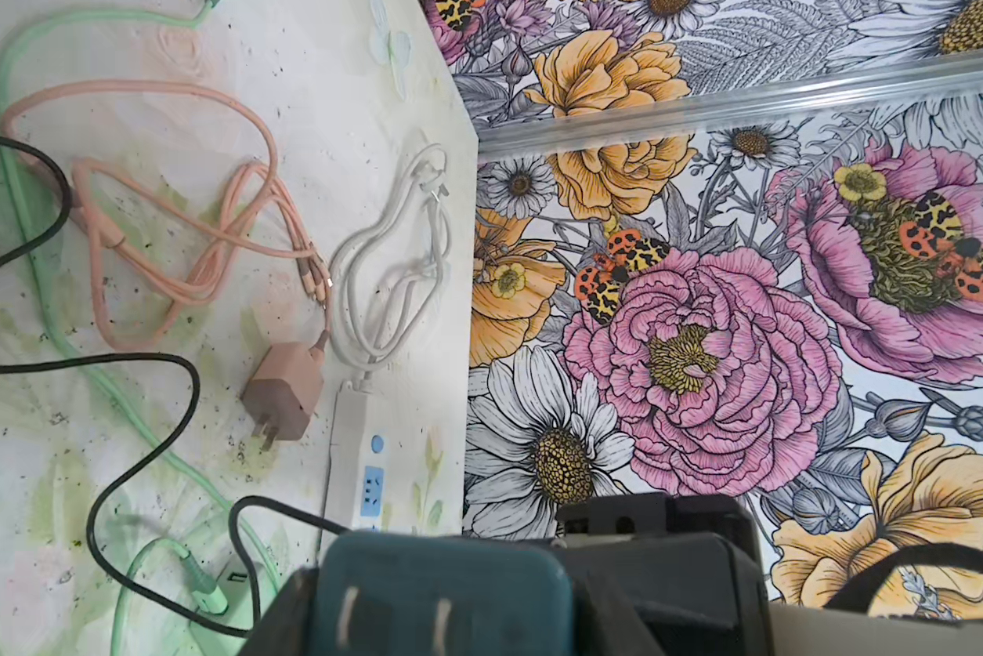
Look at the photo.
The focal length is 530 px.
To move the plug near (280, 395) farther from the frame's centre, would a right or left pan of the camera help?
Right
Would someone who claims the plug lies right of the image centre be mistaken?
Yes
